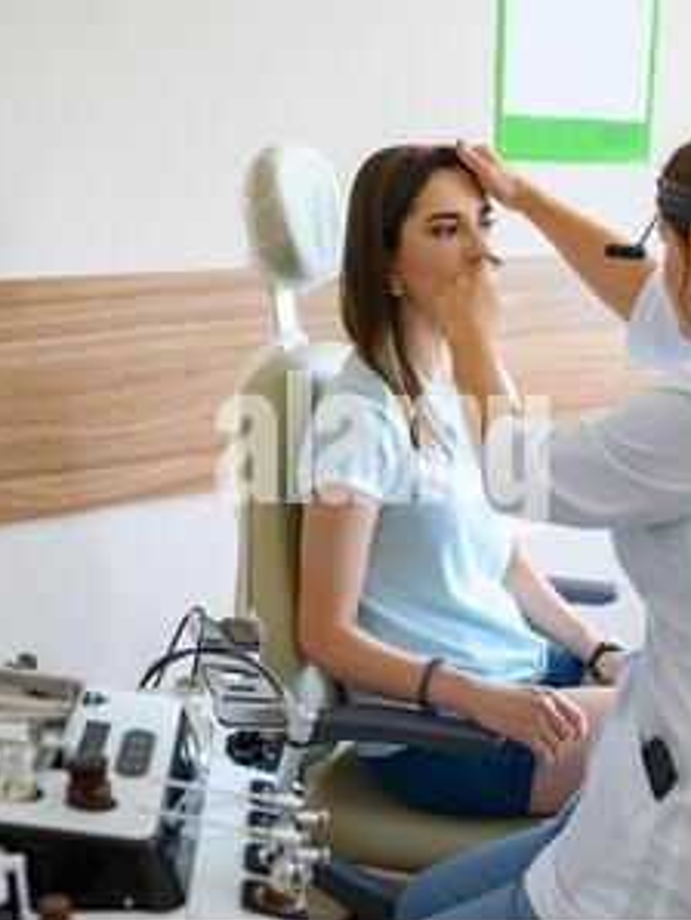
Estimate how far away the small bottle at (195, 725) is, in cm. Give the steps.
Edges: (178, 677), (209, 774)
Actual size ≈ 10.0 cm
Apparent size = sqrt((209 - 178)^2 + (774 - 677)^2) = 102 px
Focal length ≈ 1400 px
Distance from the camera = focal length * actual size / apparent size = 1400 * 10.0 / 102 = 137.3 cm
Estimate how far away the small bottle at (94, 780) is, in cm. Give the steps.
Edges: (93, 755), (93, 812)
Actual size ≈ 4.3 cm
Apparent size = 812 - 755 = 57 px
Distance from the camera = focal length * actual size / apparent size = 1400 * 4.3 / 57 = 105.6 cm
